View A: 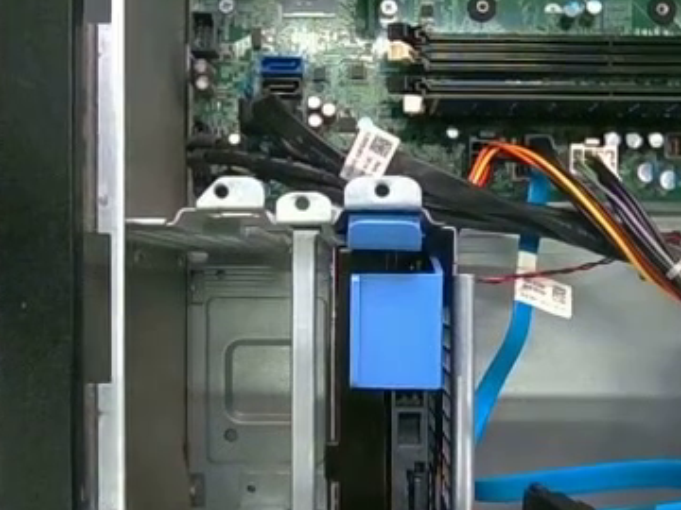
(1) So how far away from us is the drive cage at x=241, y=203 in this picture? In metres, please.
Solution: 0.171
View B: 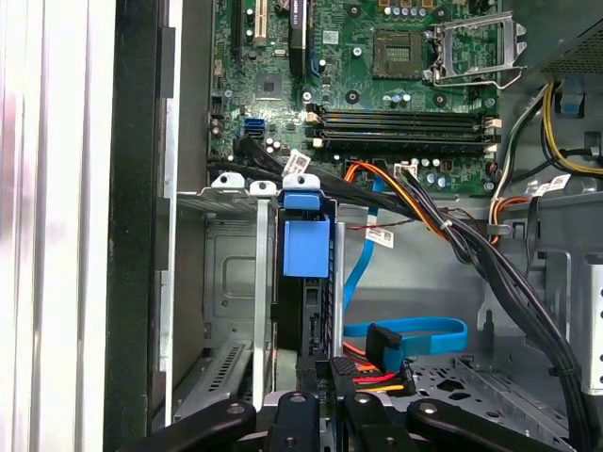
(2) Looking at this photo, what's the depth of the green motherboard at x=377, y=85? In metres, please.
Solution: 0.318
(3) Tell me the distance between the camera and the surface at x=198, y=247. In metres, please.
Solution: 0.301
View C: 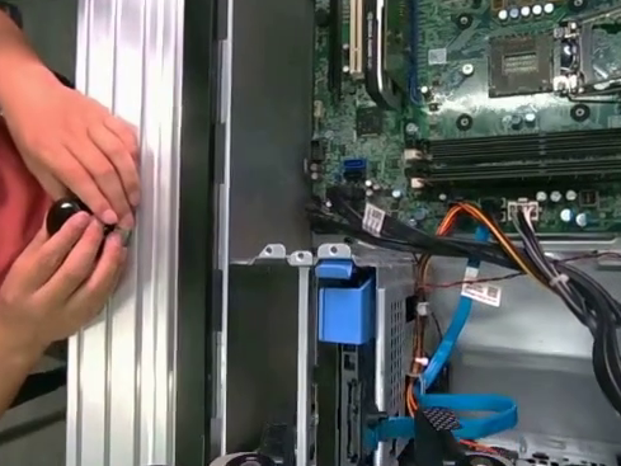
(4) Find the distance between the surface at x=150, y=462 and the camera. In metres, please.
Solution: 0.489
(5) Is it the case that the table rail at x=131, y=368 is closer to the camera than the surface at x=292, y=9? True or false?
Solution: false
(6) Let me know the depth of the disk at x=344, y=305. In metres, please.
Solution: 0.244
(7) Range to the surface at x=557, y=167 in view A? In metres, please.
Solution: 0.265
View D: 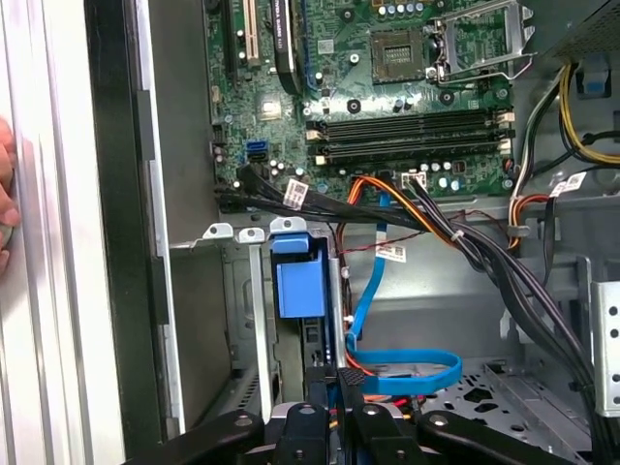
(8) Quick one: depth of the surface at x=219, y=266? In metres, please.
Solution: 0.334
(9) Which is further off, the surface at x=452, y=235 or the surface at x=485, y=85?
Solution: surface at x=485, y=85
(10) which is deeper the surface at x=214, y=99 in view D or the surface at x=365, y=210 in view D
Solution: surface at x=214, y=99 in view D
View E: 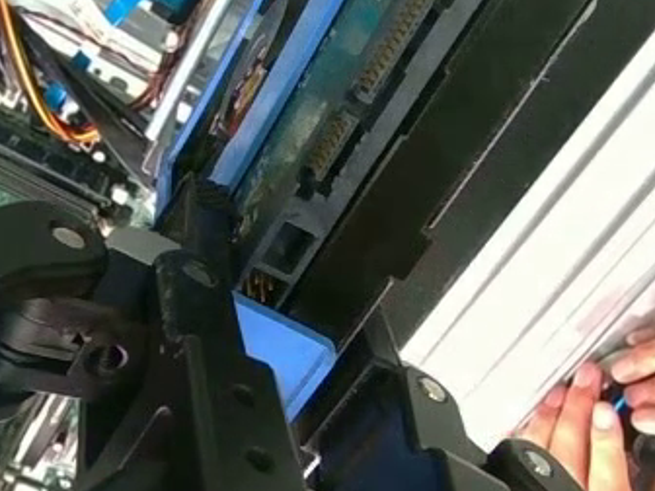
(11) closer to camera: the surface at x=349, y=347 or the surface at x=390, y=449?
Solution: surface at x=390, y=449
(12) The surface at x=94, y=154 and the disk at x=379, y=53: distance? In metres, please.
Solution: 0.276
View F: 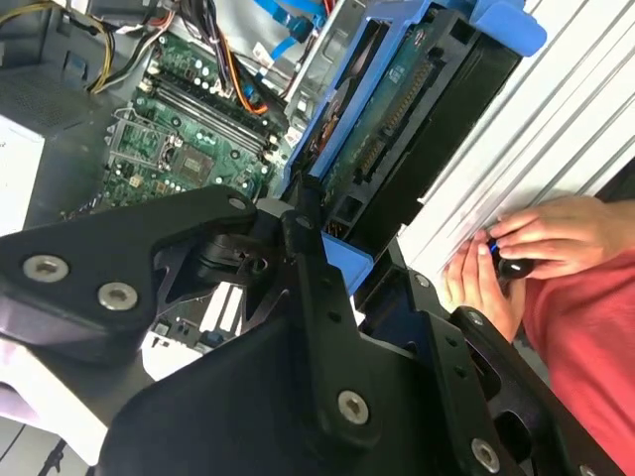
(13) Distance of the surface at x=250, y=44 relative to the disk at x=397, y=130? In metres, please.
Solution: 0.366
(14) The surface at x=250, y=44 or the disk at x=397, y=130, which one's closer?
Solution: disk at x=397, y=130
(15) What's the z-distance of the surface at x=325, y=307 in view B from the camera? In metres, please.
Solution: 0.185
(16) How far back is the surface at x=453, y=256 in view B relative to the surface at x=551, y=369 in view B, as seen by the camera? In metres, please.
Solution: 0.128
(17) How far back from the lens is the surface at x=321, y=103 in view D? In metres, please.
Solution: 0.319
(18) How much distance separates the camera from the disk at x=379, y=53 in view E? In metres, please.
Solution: 0.120
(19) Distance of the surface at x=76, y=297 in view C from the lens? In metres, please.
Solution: 0.478
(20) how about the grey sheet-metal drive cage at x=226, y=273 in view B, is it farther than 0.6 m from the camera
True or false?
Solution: false
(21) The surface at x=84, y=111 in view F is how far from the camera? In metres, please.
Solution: 0.385
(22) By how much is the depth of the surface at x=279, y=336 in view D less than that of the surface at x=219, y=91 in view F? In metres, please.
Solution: 0.220
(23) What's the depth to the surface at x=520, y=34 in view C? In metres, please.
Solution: 0.345
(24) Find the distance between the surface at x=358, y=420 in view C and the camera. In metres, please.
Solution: 0.248
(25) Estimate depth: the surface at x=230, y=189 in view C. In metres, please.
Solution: 0.265
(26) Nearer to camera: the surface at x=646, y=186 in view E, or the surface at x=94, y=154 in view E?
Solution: surface at x=94, y=154 in view E
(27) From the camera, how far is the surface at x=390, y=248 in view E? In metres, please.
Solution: 0.129
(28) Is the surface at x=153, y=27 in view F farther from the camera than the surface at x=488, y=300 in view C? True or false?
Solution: true
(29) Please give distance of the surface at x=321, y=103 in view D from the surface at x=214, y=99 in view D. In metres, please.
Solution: 0.090
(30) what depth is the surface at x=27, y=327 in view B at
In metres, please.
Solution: 0.331
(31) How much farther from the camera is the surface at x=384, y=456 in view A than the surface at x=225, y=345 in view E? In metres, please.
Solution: 0.073
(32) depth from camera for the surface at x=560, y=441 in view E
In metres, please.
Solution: 0.472
